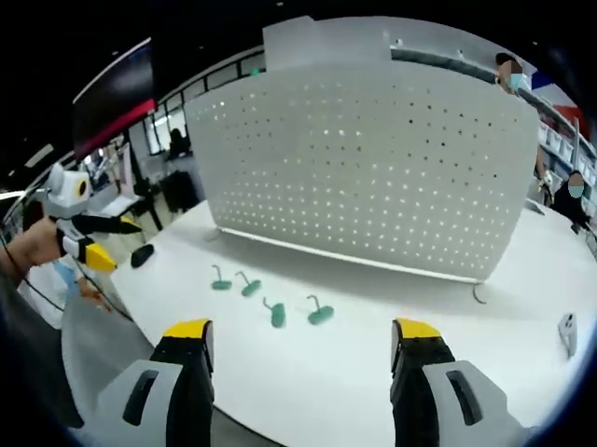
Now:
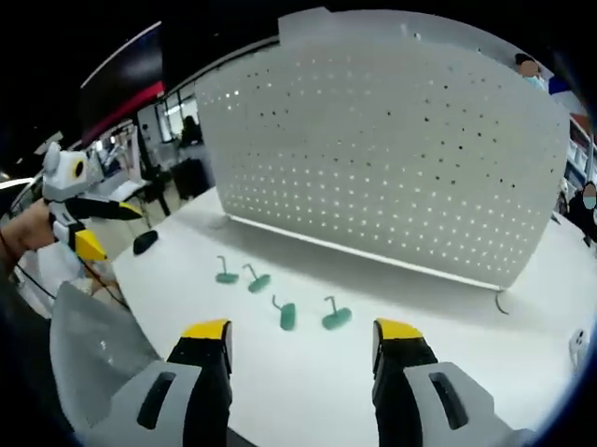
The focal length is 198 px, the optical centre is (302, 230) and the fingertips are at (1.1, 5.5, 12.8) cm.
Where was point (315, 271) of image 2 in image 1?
[302, 275]
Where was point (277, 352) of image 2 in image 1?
[269, 348]
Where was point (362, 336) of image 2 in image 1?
[345, 331]
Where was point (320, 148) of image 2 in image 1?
[303, 165]
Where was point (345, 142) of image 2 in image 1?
[329, 159]
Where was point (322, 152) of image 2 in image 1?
[304, 168]
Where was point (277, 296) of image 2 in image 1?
[268, 298]
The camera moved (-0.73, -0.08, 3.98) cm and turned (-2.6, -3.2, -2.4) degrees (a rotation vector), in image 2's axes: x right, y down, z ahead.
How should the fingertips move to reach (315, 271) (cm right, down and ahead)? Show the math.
Same point in image 1: (302, 275)
Lens distortion: small
Corrected for the turn = (302, 275) rotated by (2.6, 3.2, 2.4) degrees = (311, 266)
Shift in y = 266 - 271 = -5 px, too small to triangulate
Estimated depth: about 34.6 cm
Right of the camera: about 2.4 cm
Down from the camera: about 7.3 cm
Offset = (right, down, depth) - fingertips = (2.4, 7.3, 34.6) - (1.1, 5.5, 12.8) = (1.3, 1.8, 21.8) cm
Between the fingers? no
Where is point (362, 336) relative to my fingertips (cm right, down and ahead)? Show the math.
Same point in image 1: (345, 331)
Lens distortion: too large to triangulate
Estimated depth: about 23.7 cm
Right of the camera: about 8.4 cm
Down from the camera: about 14.8 cm
Offset = (right, down, depth) - fingertips = (8.4, 14.8, 23.7) - (1.1, 5.5, 12.8) = (7.3, 9.3, 10.9) cm
Between the fingers? no
